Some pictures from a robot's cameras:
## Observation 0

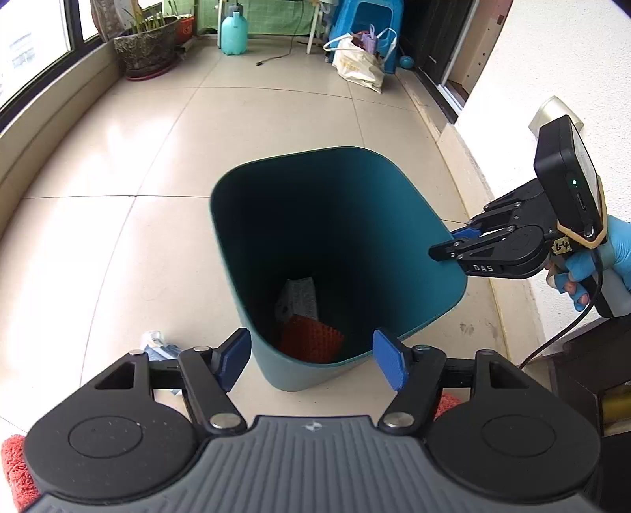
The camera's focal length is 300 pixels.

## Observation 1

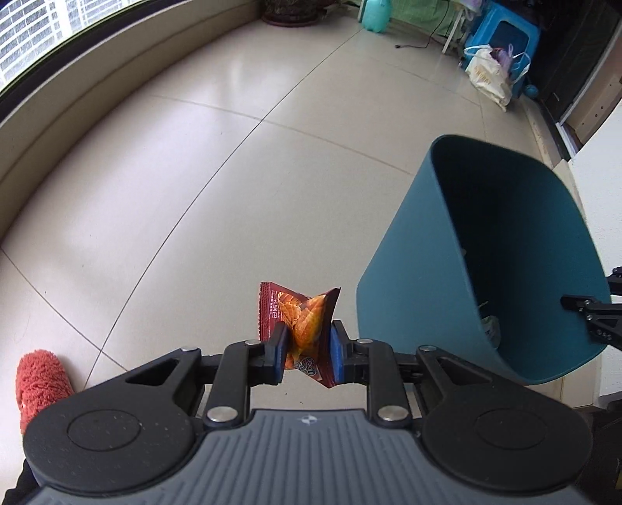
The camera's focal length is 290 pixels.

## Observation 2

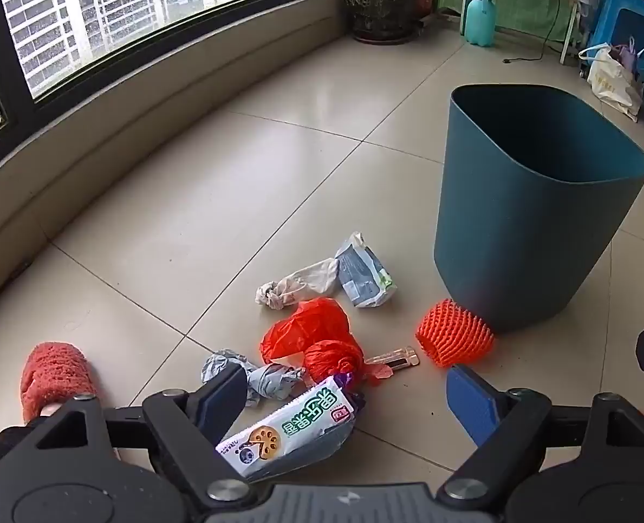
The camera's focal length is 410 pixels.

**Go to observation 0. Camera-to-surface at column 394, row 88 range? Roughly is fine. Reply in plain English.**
Estimated at 45 inches.

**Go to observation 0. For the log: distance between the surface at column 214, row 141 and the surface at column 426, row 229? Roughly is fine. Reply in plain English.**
Close to 26 inches.

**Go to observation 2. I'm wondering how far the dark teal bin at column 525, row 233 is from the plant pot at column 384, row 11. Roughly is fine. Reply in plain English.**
Just about 52 inches.

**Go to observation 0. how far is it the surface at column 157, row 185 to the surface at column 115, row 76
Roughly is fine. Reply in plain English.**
Straight line: 35 inches.

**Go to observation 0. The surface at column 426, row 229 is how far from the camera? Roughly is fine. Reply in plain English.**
Estimated at 12 inches.

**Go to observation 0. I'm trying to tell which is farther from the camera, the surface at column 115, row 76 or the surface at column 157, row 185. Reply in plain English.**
The surface at column 115, row 76 is the more distant one.

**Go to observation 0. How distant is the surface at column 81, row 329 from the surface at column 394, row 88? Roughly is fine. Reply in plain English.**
About 57 inches apart.

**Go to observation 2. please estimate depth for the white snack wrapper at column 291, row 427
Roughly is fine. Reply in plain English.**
Looks like 16 inches.

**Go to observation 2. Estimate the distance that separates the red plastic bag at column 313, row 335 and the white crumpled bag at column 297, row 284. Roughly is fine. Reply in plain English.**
About 5 inches apart.

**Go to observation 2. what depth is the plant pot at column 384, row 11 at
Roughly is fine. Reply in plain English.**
Somewhere near 52 inches.

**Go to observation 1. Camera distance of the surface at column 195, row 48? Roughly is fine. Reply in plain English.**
32 inches, roughly.

